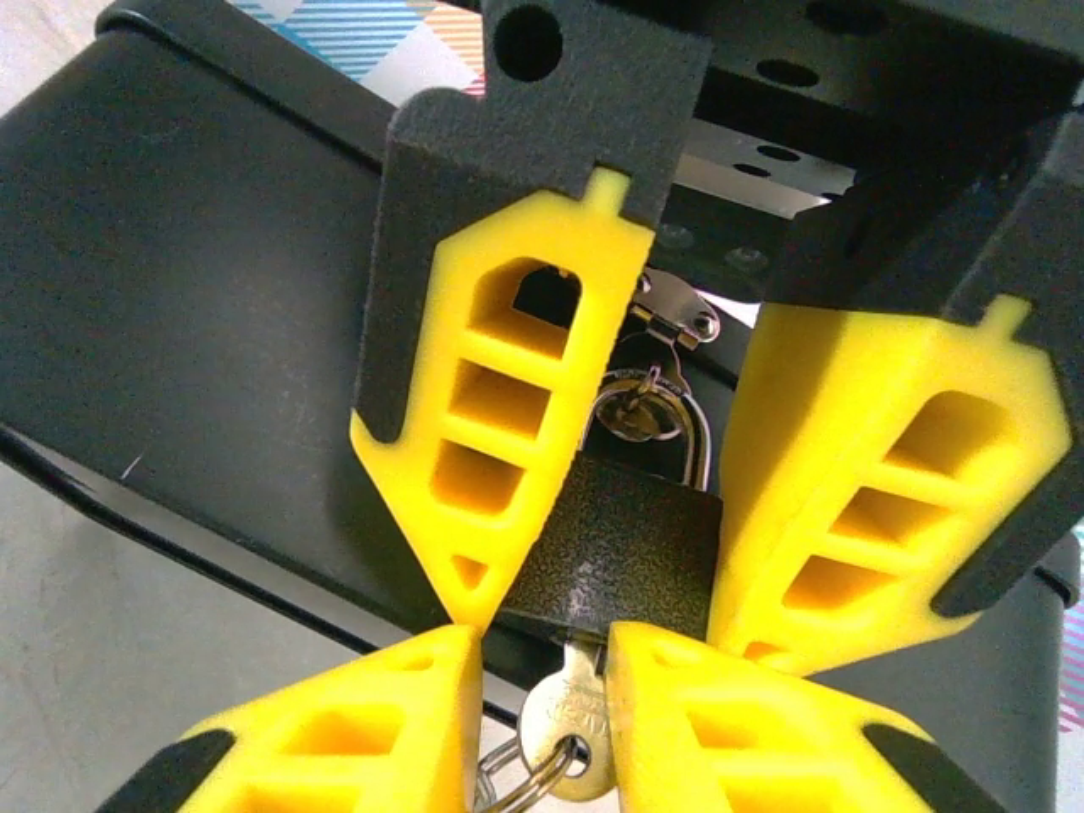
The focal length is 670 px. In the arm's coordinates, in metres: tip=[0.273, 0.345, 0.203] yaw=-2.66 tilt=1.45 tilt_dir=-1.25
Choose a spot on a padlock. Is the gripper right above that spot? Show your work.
Padlock: pixel (613, 542)
Going straight down, the gripper lands at: (544, 659)
Error right in the picture ~ -0.003 m
Error up in the picture ~ 0.012 m
Picture right, in the arm's axes = (cos(yaw), sin(yaw)) = (cos(-2.66), sin(-2.66)) = (-0.886, -0.463)
Picture up, in the arm's axes = (-sin(yaw), cos(yaw)) = (0.463, -0.886)
Move = error right * picture right + error up * picture up = -0.003 * (-0.886, -0.463) + 0.012 * (0.463, -0.886) = (0.008, -0.009) m
Goal = tip + move = (0.273, 0.345) + (0.008, -0.009) = (0.281, 0.336) m
Length of the move = sqrt(0.008**2 + (-0.009)**2) = 0.012 m
Lined up (within 0.02 m)? 0.012 < 0.02, so yes
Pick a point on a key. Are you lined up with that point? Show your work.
Key: pixel (575, 727)
Going straight down, the gripper lands at: (544, 659)
Error right in the picture ~ 0.010 m
Error up in the picture ~ -0.005 m
Picture right, in the arm's axes = (cos(yaw), sin(yaw)) = (cos(-2.66), sin(-2.66)) = (-0.886, -0.463)
Picture up, in the arm's axes = (-sin(yaw), cos(yaw)) = (0.463, -0.886)
Move = error right * picture right + error up * picture up = 0.010 * (-0.886, -0.463) + (-0.005) * (0.463, -0.886) = (-0.011, 0.000) m
Goal = tip + move = (0.273, 0.345) + (-0.011, 0.000) = (0.262, 0.345) m
Length of the move = sqrt((-0.011)**2 + 0.000**2) = 0.011 m
Lined up (within 0.02 m)? 0.011 < 0.02, so yes
